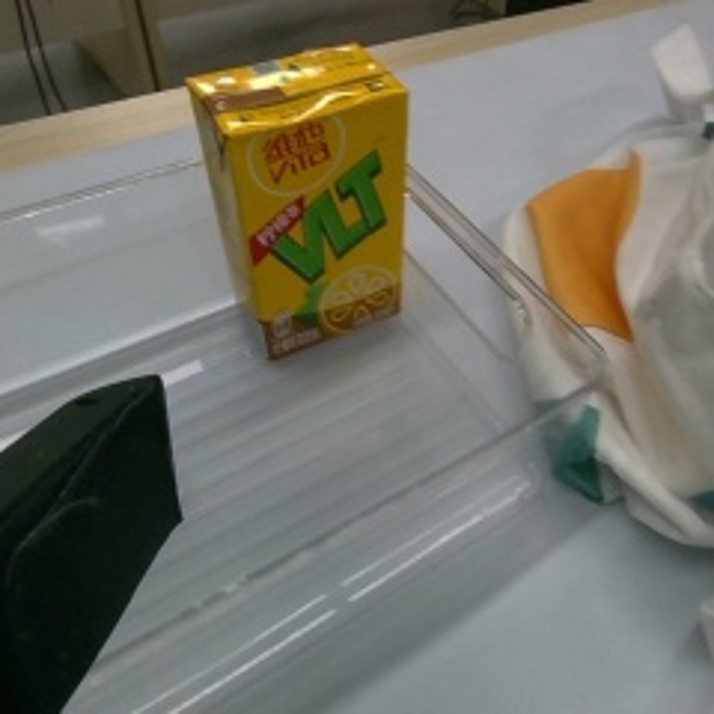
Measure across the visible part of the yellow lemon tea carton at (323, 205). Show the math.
Real span ≈ 11.2 cm
Edge pixels: (291, 57), (351, 327)
Span in pixels = √((351 − 291)² + (327 − 57)²) = 277 px
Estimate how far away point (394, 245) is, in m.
0.267
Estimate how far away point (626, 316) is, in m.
0.273
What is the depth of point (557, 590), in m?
0.231
